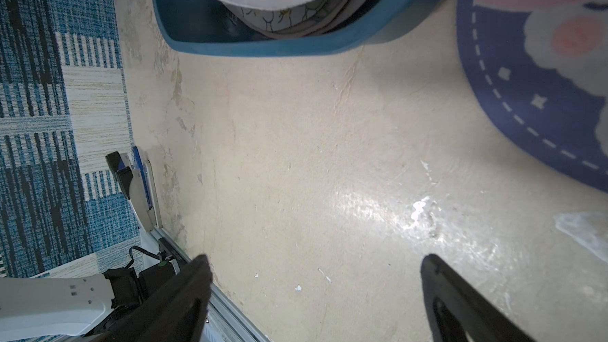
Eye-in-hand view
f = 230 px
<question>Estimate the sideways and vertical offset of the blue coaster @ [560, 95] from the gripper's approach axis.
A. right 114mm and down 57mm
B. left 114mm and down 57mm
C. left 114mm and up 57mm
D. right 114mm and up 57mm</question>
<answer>D</answer>
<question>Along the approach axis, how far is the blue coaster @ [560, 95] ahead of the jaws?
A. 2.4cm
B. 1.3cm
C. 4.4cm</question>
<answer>C</answer>
